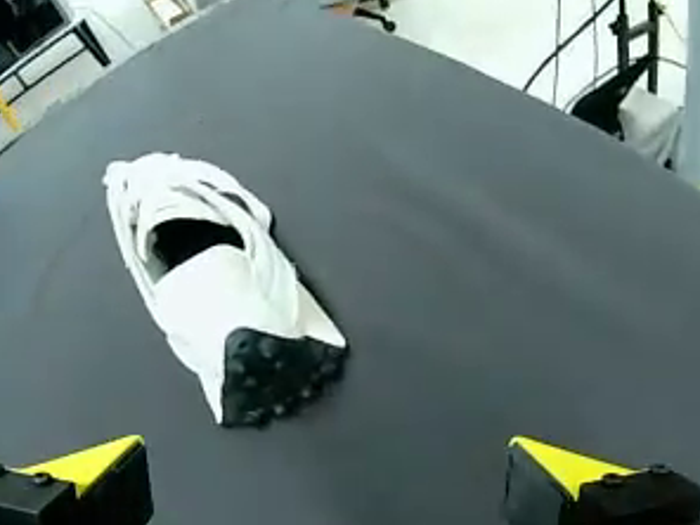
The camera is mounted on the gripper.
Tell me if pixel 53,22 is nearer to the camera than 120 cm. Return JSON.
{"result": false}

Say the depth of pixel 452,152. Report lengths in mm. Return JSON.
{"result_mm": 402}

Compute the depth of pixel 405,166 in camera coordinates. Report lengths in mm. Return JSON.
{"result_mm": 408}

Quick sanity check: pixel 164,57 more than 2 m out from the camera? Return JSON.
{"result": false}

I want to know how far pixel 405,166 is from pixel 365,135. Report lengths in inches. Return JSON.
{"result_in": 2.7}

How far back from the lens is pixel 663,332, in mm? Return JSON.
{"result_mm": 245}

